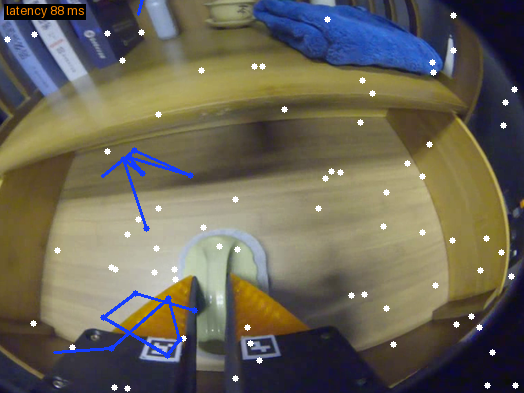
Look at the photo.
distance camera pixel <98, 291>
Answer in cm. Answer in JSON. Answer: {"value_cm": 16.6}
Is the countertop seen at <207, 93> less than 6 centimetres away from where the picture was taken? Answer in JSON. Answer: {"value": false}
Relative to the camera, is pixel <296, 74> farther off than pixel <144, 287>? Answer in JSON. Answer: {"value": false}
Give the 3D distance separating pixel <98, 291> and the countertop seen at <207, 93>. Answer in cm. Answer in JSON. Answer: {"value_cm": 23.4}
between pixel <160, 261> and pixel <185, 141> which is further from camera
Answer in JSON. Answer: {"value": "pixel <185, 141>"}
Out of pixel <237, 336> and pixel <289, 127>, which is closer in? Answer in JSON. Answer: {"value": "pixel <237, 336>"}
